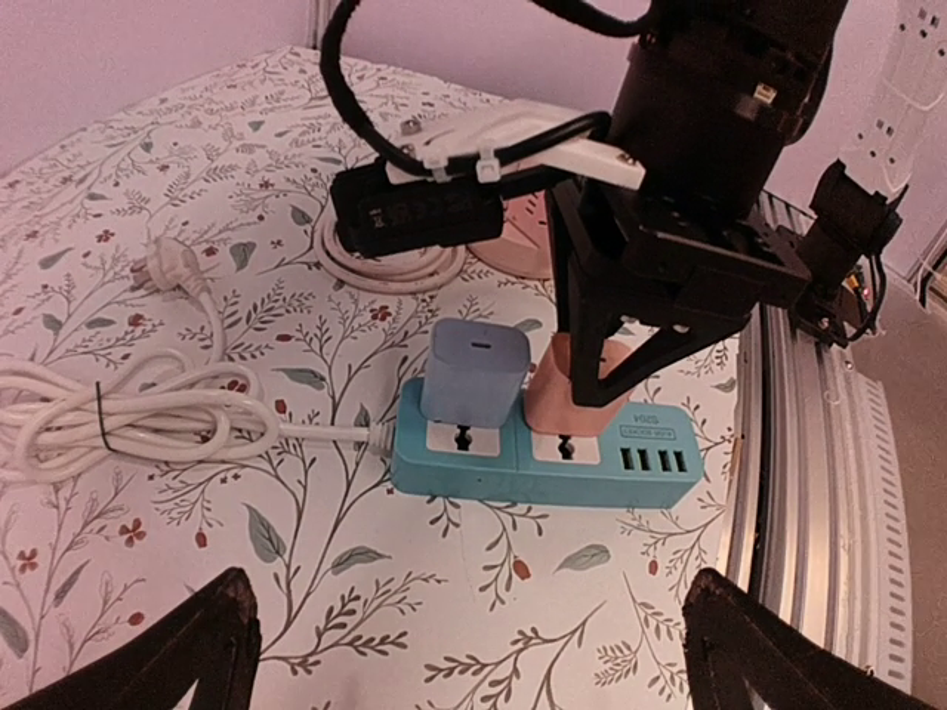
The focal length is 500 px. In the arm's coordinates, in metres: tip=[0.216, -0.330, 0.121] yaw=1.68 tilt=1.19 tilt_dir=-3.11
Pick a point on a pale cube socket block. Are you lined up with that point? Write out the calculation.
Pale cube socket block: at (551, 410)
Spot straight below the gripper: (415, 670)
Error right in the image ≈ 0.051 m
Error up in the image ≈ 0.108 m
Image right, in the arm's axes = (cos(yaw), sin(yaw)) = (cos(1.68), sin(1.68)) = (-0.109, 0.994)
Image up, in the arm's axes = (-sin(yaw), cos(yaw)) = (-0.994, -0.109)
Move = error right × image right + error up × image up = 0.051 × (-0.109, 0.994) + 0.108 × (-0.994, -0.109) = (-0.113, 0.039) m
Target = tip + move = (0.216, -0.330) + (-0.113, 0.039) = (0.103, -0.291) m
Length of the move = √((-0.113)² + 0.039²) = 0.120 m
Lined up (within 0.02 m)? 0.120 ≥ 0.02, so no
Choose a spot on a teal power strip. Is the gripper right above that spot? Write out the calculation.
Teal power strip: at (642, 465)
Spot straight below the gripper: (415, 670)
Error right in the image ≈ 0.104 m
Error up in the image ≈ 0.094 m
Image right, in the arm's axes = (cos(yaw), sin(yaw)) = (cos(1.68), sin(1.68)) = (-0.109, 0.994)
Image up, in the arm's axes = (-sin(yaw), cos(yaw)) = (-0.994, -0.109)
Move = error right × image right + error up × image up = 0.104 × (-0.109, 0.994) + 0.094 × (-0.994, -0.109) = (-0.105, 0.093) m
Target = tip + move = (0.216, -0.330) + (-0.105, 0.093) = (0.111, -0.237) m
Length of the move = √((-0.105)² + 0.093²) = 0.140 m
Lined up (within 0.02 m)? 0.140 ≥ 0.02, so no
